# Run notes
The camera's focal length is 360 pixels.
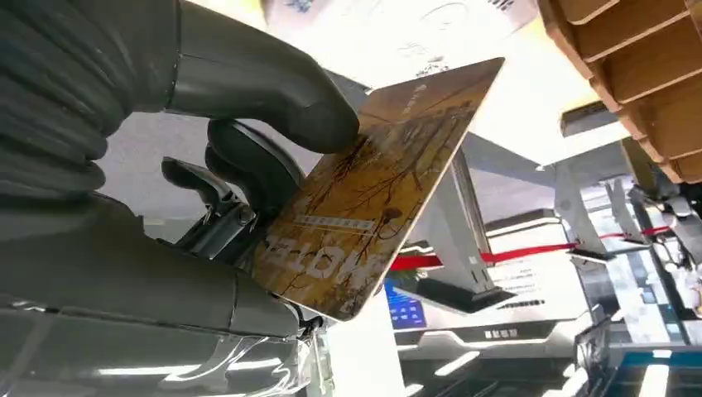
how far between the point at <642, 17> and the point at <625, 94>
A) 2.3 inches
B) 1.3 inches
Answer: B
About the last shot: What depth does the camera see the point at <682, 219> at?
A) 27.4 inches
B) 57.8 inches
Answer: B
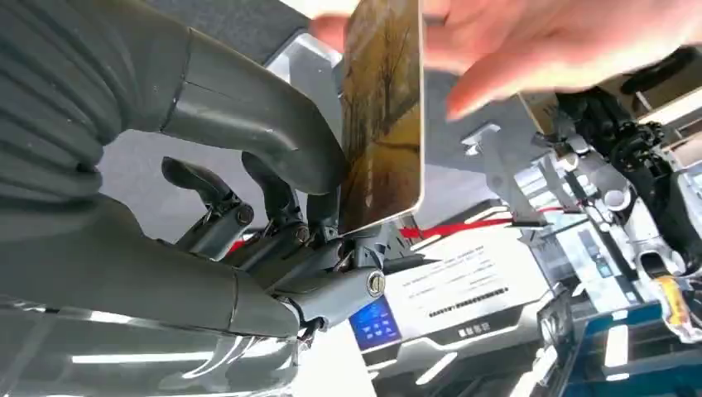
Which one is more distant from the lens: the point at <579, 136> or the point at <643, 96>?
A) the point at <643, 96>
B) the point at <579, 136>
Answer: A
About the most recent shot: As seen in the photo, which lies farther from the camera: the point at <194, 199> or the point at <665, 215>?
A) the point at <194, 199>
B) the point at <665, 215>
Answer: A
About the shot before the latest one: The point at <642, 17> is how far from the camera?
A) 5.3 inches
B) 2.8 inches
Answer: A
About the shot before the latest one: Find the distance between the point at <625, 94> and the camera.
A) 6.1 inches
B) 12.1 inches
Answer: A
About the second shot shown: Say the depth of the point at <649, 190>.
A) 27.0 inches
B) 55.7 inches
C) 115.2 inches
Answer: B
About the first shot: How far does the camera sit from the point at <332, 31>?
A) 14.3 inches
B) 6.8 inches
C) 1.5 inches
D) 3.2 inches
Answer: B
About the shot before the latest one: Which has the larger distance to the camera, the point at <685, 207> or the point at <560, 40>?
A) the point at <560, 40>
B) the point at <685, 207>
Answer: B
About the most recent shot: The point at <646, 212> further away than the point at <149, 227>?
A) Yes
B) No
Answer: B
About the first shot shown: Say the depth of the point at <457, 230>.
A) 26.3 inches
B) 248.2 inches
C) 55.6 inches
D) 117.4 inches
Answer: C
